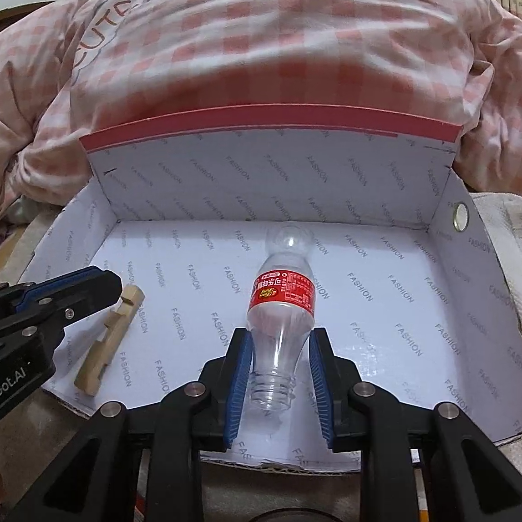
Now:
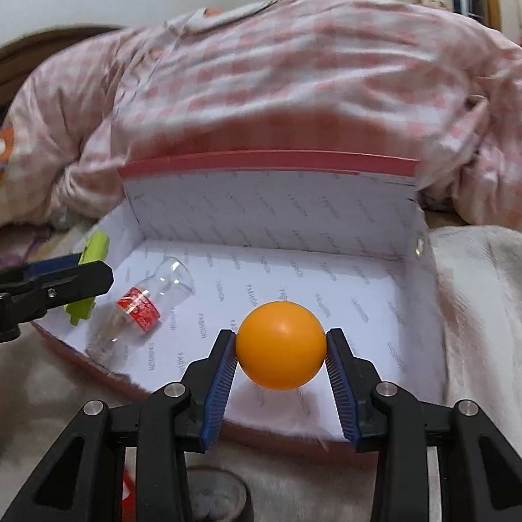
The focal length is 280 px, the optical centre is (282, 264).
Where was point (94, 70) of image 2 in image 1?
[48, 37]
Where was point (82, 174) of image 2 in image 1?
[37, 155]
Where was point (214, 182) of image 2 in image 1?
[210, 145]
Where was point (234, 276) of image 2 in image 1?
[243, 259]
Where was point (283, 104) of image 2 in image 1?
[299, 51]
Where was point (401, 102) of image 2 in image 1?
[424, 61]
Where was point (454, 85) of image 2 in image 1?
[463, 49]
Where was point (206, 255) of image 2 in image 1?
[202, 236]
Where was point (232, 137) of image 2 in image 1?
[232, 90]
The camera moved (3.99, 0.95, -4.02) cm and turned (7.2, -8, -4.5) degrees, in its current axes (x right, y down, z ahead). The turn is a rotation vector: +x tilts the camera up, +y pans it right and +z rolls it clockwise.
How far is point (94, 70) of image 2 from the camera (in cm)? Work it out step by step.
In image 1: (48, 37)
Lens distortion: too large to triangulate
Depth: about 29.0 cm
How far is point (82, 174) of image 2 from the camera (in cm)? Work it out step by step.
In image 1: (37, 155)
Lens distortion: too large to triangulate
Depth: about 29.4 cm
